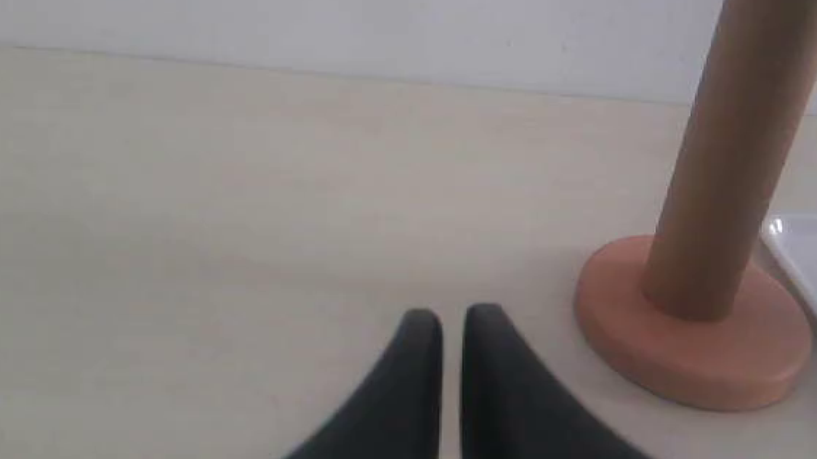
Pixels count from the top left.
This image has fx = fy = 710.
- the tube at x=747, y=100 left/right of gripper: Right.
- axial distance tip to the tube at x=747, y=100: 0.217 metres.
